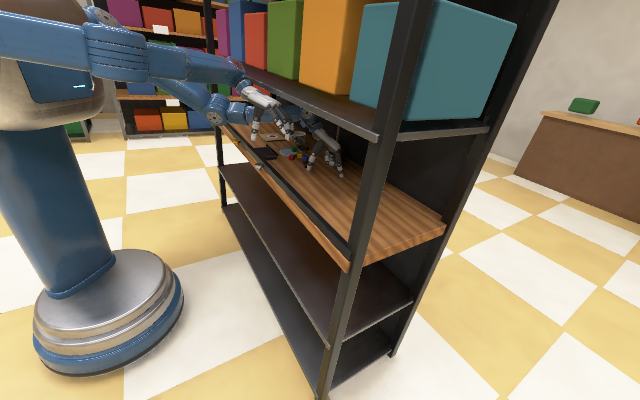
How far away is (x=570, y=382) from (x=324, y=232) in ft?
5.66

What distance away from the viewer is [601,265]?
2380mm

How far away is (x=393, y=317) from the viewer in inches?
54.77

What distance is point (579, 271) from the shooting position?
2268mm

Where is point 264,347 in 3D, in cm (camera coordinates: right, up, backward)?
(-29.9, -79.5, -140.0)

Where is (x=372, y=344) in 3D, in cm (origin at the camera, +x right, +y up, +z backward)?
(28.5, -78.3, -140.8)

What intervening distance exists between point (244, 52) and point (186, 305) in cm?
148.5

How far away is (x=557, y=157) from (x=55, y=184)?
5.25 meters

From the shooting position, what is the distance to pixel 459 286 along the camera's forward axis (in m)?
1.95

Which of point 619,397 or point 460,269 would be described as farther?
point 460,269

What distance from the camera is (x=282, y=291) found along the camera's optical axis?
1641 mm

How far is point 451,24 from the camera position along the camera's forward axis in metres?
0.50

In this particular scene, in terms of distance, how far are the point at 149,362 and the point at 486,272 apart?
2.35m

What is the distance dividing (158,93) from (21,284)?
298.6 centimetres

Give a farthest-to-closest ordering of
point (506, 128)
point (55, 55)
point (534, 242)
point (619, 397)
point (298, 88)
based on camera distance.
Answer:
point (506, 128) → point (534, 242) → point (619, 397) → point (298, 88) → point (55, 55)

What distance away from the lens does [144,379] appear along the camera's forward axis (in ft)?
3.96

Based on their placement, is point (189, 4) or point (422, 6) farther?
point (189, 4)

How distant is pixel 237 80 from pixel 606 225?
430.3cm

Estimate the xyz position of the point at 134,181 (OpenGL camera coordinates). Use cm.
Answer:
(-193.7, 19.3, -271.2)

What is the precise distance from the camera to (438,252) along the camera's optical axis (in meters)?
1.04

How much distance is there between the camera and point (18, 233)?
1.00 metres

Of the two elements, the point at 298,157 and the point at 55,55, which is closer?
the point at 55,55

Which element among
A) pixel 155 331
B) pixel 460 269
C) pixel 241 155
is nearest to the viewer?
pixel 155 331
